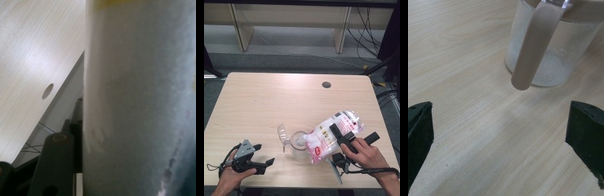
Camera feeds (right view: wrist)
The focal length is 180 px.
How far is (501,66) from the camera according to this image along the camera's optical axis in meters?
0.210

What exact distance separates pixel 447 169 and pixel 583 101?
0.504 ft

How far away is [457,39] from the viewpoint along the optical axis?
229 mm

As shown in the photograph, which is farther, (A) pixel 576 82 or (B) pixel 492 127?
(A) pixel 576 82

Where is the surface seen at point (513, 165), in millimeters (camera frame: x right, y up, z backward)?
(5, -52, -137)

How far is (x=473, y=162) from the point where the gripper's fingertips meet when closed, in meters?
0.049

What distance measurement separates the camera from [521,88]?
0.517 feet

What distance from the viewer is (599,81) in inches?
8.98

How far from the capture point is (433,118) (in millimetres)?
148

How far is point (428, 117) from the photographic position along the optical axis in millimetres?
85

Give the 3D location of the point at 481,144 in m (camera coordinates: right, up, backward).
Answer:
(-0.020, -0.037, -0.143)

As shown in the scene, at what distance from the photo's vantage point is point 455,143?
0.138 meters

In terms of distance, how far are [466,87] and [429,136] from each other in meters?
0.096

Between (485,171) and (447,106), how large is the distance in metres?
0.067

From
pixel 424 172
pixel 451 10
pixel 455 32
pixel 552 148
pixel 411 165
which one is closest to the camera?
pixel 411 165

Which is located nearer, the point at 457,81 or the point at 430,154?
the point at 430,154

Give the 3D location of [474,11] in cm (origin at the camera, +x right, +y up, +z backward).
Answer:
(-5.2, 14.3, -28.8)

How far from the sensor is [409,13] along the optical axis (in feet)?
0.818

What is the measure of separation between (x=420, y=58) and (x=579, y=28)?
16.2 cm

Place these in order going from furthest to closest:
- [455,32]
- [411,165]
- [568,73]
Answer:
[455,32] > [568,73] > [411,165]

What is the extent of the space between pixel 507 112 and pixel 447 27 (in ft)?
0.527

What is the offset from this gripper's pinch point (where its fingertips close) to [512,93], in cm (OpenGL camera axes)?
(0.9, 1.2, -7.2)

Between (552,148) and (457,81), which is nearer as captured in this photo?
(552,148)

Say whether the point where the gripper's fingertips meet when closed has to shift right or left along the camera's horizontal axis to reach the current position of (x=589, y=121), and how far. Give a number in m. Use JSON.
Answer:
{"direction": "right", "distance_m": 0.040}

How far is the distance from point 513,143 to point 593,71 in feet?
0.514

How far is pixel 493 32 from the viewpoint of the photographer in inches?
10.13

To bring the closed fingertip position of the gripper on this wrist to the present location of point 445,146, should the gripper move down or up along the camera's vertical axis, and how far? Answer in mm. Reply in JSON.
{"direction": "down", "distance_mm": 31}
